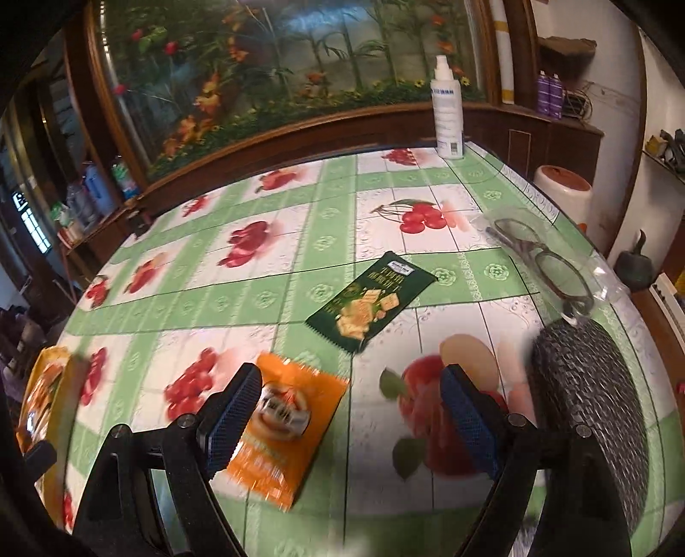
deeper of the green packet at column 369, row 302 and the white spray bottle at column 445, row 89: white spray bottle
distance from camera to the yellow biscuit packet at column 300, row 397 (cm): 15
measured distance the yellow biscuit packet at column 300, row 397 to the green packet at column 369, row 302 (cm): 8
